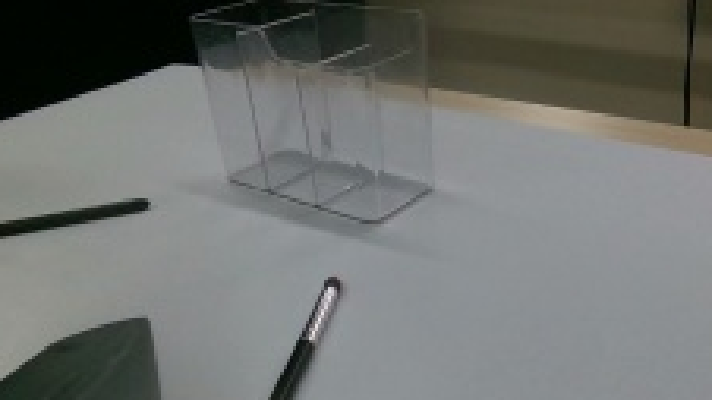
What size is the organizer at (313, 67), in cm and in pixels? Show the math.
Physical span ≈ 12.4 cm
Edge pixels: (306, 2), (318, 206)
Span in the image = sqrt((318 - 306)^2 + (206 - 2)^2) = 204 px
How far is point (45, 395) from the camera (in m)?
0.068
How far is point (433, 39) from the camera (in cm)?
169.3
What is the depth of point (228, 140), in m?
0.413
